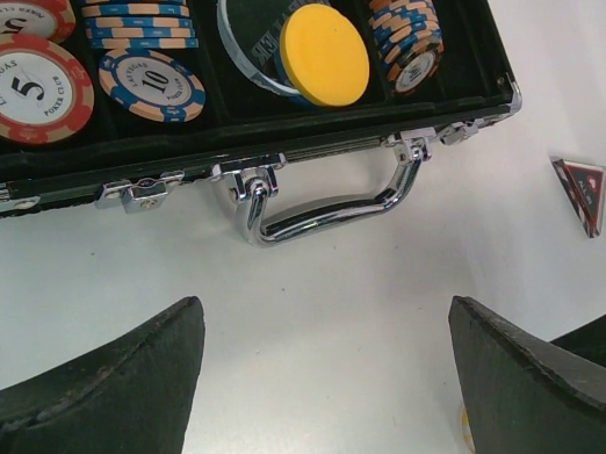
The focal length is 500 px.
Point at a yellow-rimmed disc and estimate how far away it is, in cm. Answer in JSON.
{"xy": [324, 52], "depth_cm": 23.7}
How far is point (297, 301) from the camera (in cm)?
23.8
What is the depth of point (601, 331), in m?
0.24
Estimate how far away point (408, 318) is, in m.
0.28
